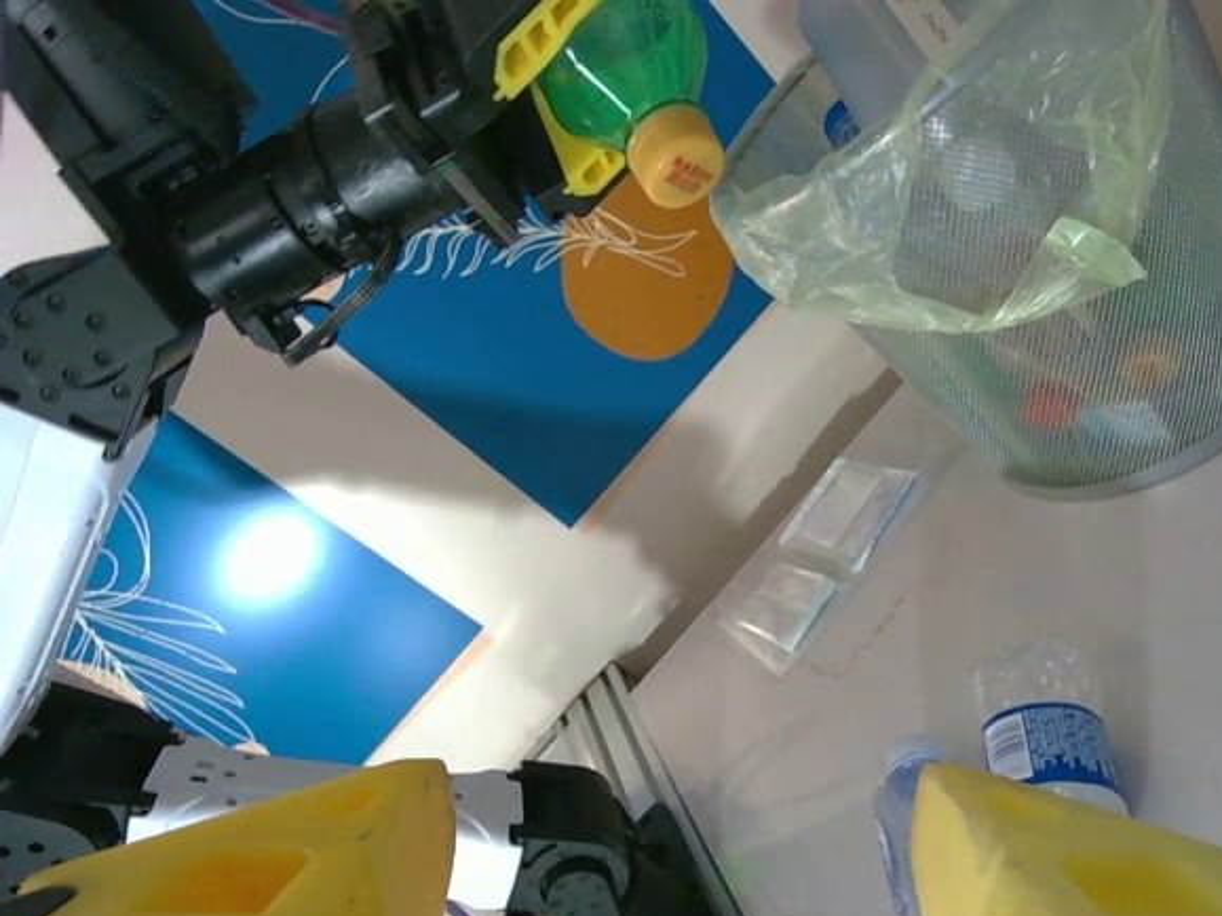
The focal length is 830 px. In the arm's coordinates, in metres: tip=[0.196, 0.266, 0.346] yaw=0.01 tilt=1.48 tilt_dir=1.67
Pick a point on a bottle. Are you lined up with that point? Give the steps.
Bottle: pixel (1039, 691)
Going straight down, the gripper lands: below the picture
Error right in the picture ~ -0.019 m
Error up in the picture ~ 0.226 m
Picture right, in the arm's axes = (cos(yaw), sin(yaw)) = (cos(0.01), sin(0.01)) = (1.000, 0.010)
Picture up, in the arm's axes = (-sin(yaw), cos(yaw)) = (-0.010, 1.000)
Move = error right * picture right + error up * picture up = -0.019 * (1.000, 0.010) + 0.226 * (-0.010, 1.000) = (-0.021, 0.226) m
New position = tip + move = (0.196, 0.266) + (-0.021, 0.226) = (0.175, 0.492) m
Length of the move = sqrt((-0.021)**2 + 0.226**2) = 0.227 m
Lined up (within 0.02 m)? 0.227 >= 0.02, so no
